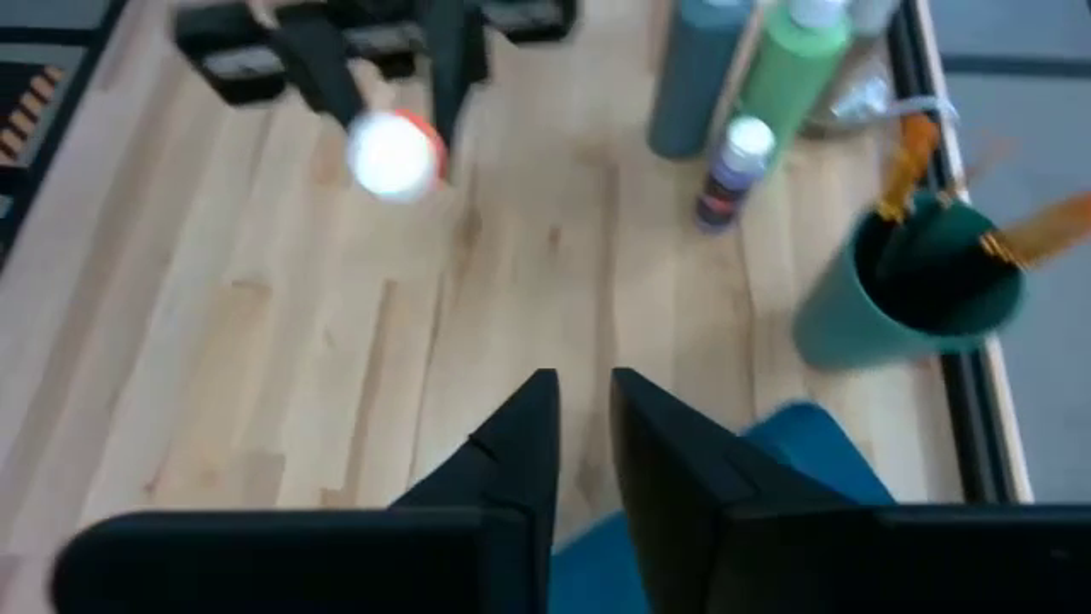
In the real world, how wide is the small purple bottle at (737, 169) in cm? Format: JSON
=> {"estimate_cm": 3.0}
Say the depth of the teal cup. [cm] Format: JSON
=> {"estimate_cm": 30.9}
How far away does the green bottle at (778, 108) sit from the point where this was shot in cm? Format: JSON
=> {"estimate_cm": 36.0}
